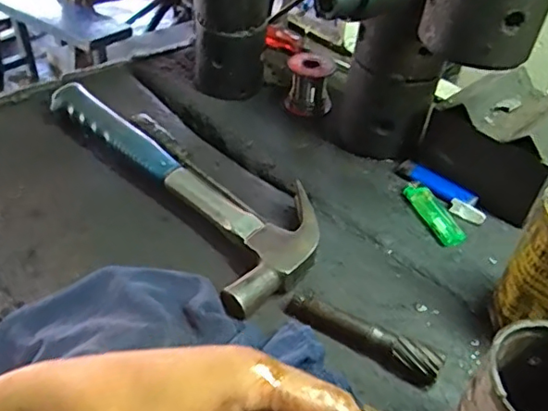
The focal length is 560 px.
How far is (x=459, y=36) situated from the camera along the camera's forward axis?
1.393 ft

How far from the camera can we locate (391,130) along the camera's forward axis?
0.558m

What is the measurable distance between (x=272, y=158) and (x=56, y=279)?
0.253m

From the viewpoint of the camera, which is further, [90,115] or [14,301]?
[90,115]

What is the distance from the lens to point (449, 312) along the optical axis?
44.4 centimetres

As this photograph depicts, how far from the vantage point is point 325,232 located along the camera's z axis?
50.2cm

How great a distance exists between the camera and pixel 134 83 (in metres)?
0.679

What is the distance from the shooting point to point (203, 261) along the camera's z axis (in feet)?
1.602

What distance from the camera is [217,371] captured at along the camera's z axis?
24.1 cm

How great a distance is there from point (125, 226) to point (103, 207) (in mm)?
35

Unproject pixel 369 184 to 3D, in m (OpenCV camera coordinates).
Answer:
(0.095, -0.021, 0.557)

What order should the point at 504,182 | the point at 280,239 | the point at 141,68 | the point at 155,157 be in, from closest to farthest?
the point at 280,239, the point at 155,157, the point at 504,182, the point at 141,68

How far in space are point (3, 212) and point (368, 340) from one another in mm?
337

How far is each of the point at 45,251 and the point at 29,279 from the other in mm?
33

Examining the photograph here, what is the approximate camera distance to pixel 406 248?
1.620 feet

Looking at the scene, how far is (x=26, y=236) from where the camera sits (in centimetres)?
47.5

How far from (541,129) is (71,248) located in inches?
16.50

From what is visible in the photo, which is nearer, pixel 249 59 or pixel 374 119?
pixel 374 119

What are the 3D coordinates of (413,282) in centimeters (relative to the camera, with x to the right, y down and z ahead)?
(11.5, 6.4, 46.5)

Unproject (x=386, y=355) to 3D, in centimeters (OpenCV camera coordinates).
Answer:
(7.9, 10.5, 39.4)

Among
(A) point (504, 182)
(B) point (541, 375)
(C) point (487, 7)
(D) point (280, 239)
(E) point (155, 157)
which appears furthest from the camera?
(A) point (504, 182)

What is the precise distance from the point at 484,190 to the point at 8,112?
1.716 ft

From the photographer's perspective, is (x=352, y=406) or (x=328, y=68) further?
(x=328, y=68)
